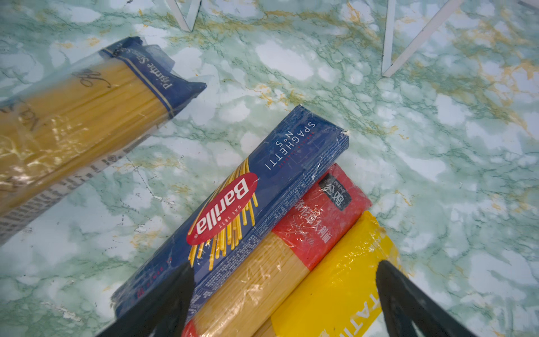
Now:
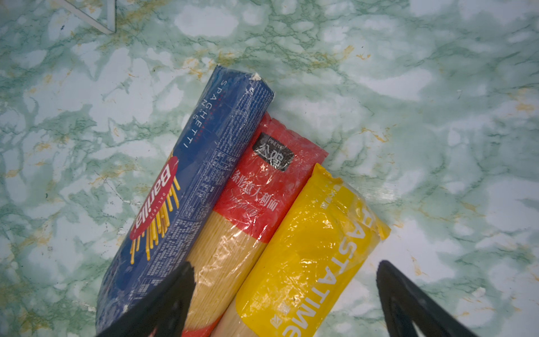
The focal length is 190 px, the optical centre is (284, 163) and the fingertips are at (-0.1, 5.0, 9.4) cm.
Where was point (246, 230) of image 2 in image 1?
[301, 256]
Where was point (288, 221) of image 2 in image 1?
[338, 256]
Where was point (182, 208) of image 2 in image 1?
[259, 225]
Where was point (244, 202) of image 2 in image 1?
[304, 230]
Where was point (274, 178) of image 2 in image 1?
[333, 215]
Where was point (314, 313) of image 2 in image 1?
out of view
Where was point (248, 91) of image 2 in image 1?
[339, 141]
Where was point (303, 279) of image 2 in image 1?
[344, 310]
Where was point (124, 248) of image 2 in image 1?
[178, 252]
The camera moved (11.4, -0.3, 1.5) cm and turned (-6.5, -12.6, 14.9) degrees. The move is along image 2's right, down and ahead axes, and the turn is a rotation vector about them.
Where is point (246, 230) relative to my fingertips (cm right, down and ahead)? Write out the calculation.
In image 1: (301, 256)
Lens distortion: small
Without the rotation = (301, 256) rotated by (6.5, 12.6, -14.9) degrees = (364, 222)
Parallax in x = 364 - 246 = 118 px
Pixels from centre = 364 - 284 = 80 px
Depth = (focal length * move right - pixels from centre * move ahead) / parallax = (190 * 11.4 - 80 * 1.5) / 118 = (2166 - 120) / 118 = 2046 / 118 = 17.3 cm
Right of the camera: about -3.5 cm
Down from the camera: about 5.8 cm
From the fingertips = (right, down, depth) - fingertips = (-3.5, 5.8, 17.3) - (-0.1, 5.0, 9.4) = (-3.4, 0.8, 7.9) cm
Between the fingers? no
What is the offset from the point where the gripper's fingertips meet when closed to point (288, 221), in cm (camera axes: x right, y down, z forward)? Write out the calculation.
In image 1: (338, 256)
Lens distortion: small
Without the rotation = (338, 256) rotated by (6.5, 12.6, -14.9) degrees = (404, 216)
Parallax in x = 404 - 288 = 116 px
Pixels from centre = 404 - 284 = 120 px
Depth = (focal length * move right - pixels from centre * move ahead) / parallax = (190 * 11.4 - 120 * 1.5) / 116 = (2166 - 180) / 116 = 1986 / 116 = 17.1 cm
Right of the camera: about 0.4 cm
Down from the camera: about 5.0 cm
From the fingertips = (right, down, depth) - fingertips = (0.4, 5.0, 17.1) - (-0.1, 5.0, 9.4) = (0.5, 0.0, 7.7) cm
Between the fingers? no
